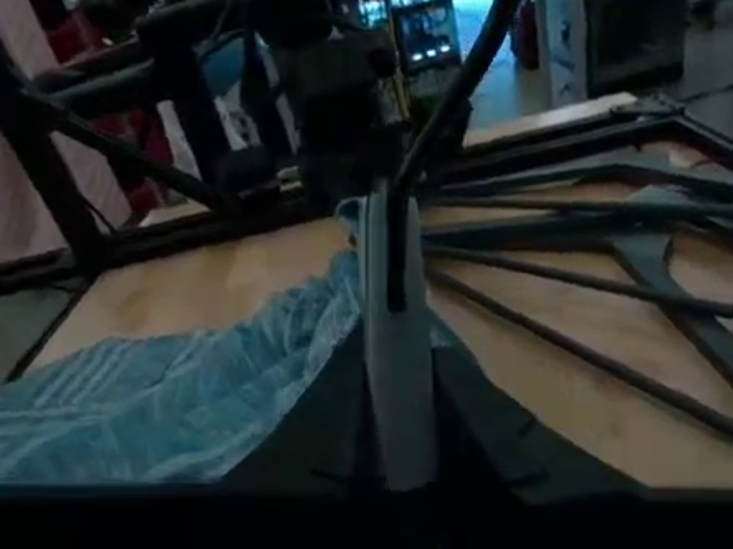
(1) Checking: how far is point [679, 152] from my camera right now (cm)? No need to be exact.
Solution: 58 centimetres
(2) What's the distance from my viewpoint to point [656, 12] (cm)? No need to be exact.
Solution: 292 centimetres
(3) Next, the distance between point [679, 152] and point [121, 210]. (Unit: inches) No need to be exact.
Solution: 89 inches
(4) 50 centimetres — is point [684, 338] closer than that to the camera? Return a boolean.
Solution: true
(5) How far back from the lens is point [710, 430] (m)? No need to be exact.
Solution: 0.30 metres
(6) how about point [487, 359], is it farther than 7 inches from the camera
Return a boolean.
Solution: true
